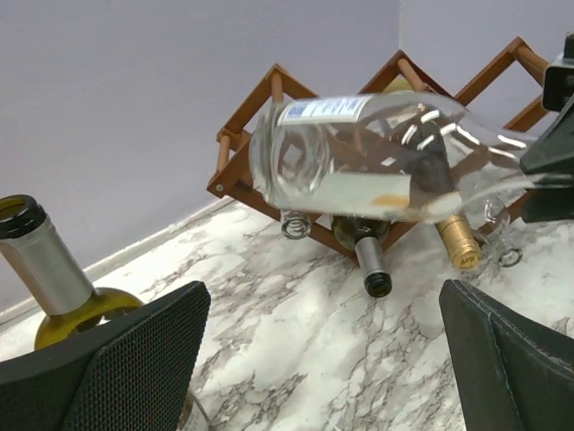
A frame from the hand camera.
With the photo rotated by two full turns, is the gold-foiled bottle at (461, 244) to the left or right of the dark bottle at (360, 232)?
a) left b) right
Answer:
b)
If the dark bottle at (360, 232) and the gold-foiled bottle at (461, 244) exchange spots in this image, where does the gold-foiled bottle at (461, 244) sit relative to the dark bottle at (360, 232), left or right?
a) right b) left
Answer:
b)
